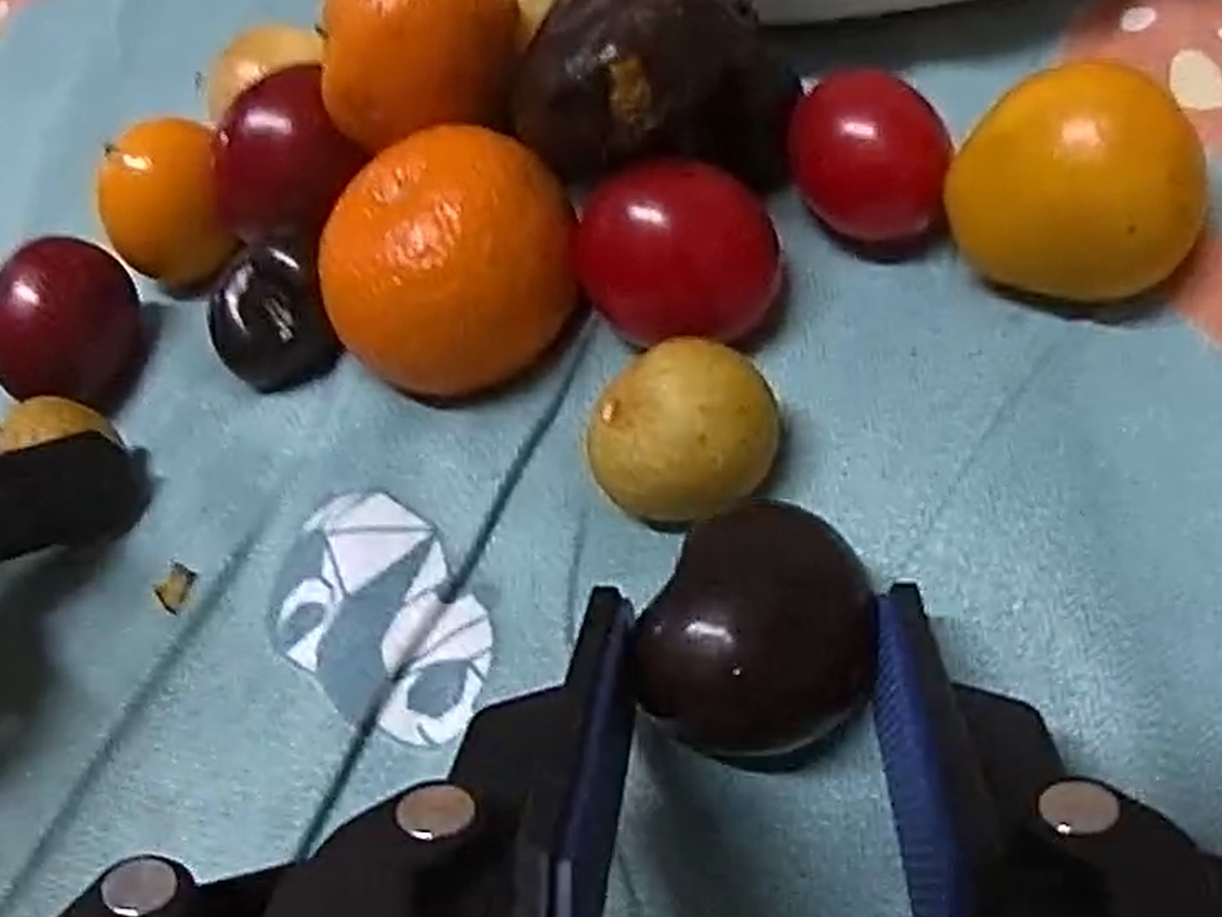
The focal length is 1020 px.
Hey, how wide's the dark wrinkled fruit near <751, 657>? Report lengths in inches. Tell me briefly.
I'd put it at 1.0 inches.

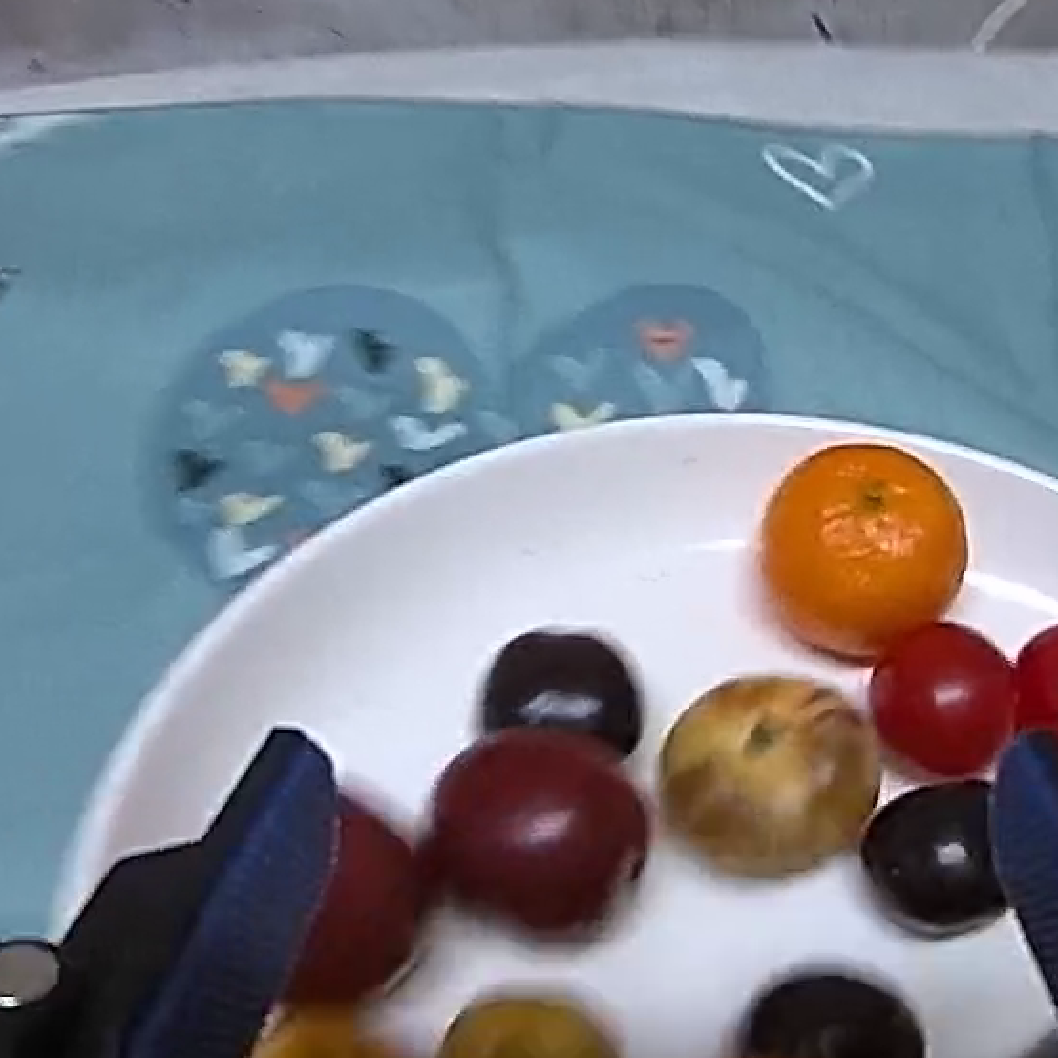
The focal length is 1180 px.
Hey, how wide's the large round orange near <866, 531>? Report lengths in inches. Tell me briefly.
I'd put it at 1.7 inches.

